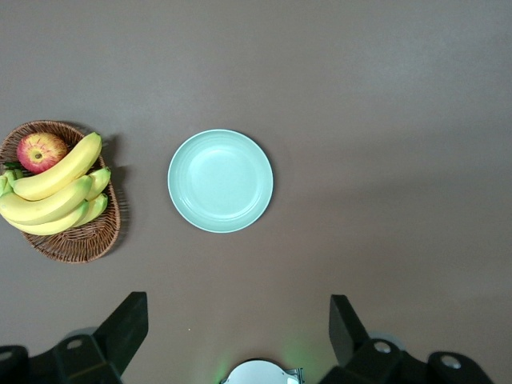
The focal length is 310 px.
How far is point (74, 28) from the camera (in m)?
0.542
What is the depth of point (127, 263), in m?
0.647
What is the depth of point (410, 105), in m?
0.576
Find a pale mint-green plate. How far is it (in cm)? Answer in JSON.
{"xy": [219, 178], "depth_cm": 60.0}
